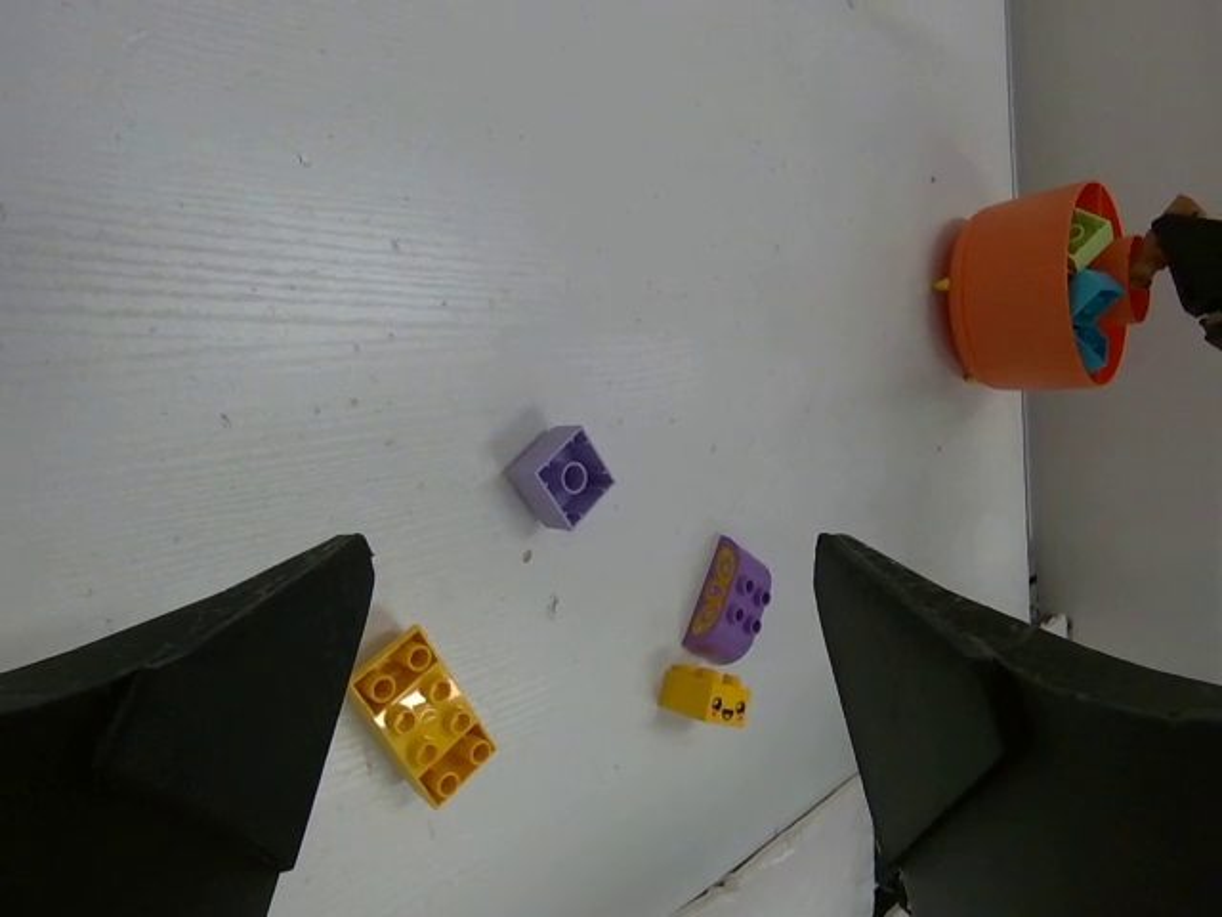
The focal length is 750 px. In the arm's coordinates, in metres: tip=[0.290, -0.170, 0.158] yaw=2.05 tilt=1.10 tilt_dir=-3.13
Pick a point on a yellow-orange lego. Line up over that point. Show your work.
Yellow-orange lego: at (405, 692)
Where the gripper would land: (319, 526)
Gap right in the picture ~ 0.025 m
Gap up in the picture ~ -0.059 m
Picture right, in the arm's axes = (cos(yaw), sin(yaw)) = (cos(2.05), sin(2.05)) = (-0.461, 0.887)
Picture up, in the arm's axes = (-sin(yaw), cos(yaw)) = (-0.887, -0.461)
Move = gap right * picture right + gap up * picture up = 0.025 * (-0.461, 0.887) + (-0.059) * (-0.887, -0.461) = (0.041, 0.049) m
Goal = tip + move = (0.290, -0.170) + (0.041, 0.049) = (0.331, -0.121) m
Length of the move = sqrt(0.041**2 + 0.049**2) = 0.064 m
Already lined up (within 0.02 m)? 0.064 >= 0.02, so no
